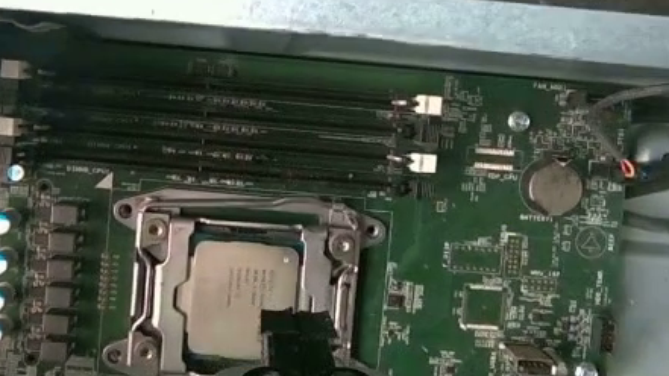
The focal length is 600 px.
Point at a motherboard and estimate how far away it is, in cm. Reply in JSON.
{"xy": [53, 172], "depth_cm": 22.9}
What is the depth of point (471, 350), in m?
0.23
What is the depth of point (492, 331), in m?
0.23
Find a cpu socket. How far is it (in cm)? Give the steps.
Pixel: (222, 258)
Opposite edges: (134, 282), (353, 297)
Size in the image = √((353 - 134)² + (297 - 282)²) = 220 px
True size ≈ 8.3 cm
Depth = focal length · true size / size in the image = 600 · 8.3 / 220 = 22.6 cm
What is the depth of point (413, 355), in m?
0.23
